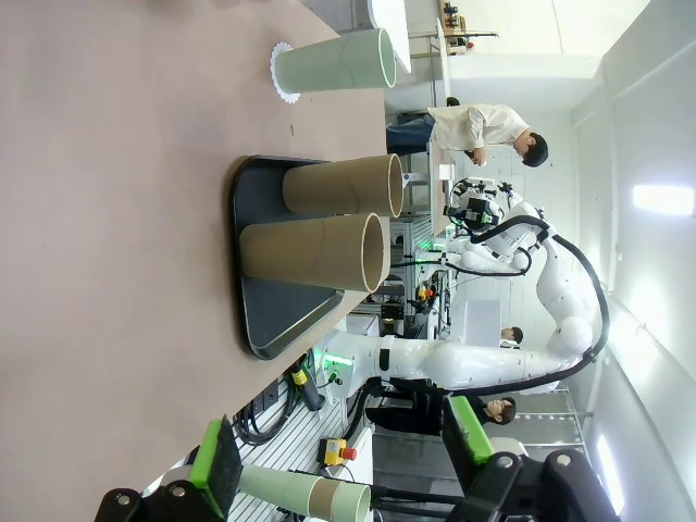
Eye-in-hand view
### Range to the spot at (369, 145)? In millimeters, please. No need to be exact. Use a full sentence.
The range from the camera to the spot at (369, 145) is 948 mm.

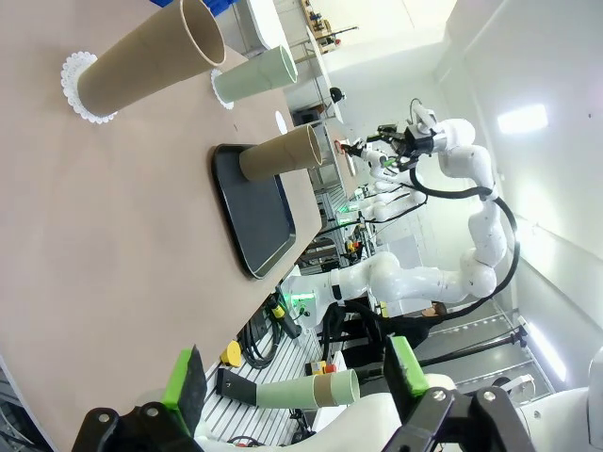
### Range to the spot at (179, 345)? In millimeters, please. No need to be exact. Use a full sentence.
The range from the camera to the spot at (179, 345) is 382 mm.

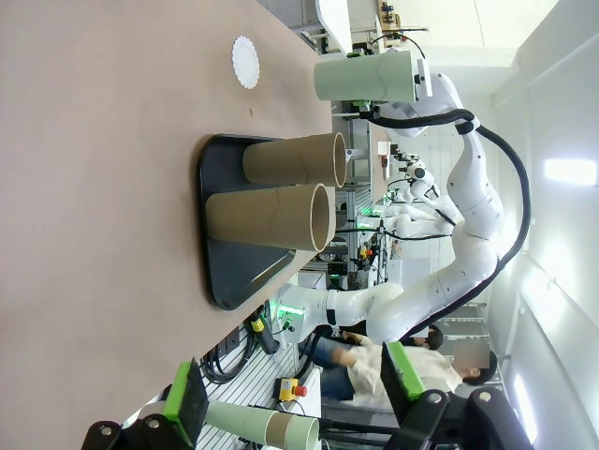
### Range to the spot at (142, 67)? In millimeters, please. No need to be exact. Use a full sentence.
The range from the camera to the spot at (142, 67) is 318 mm.

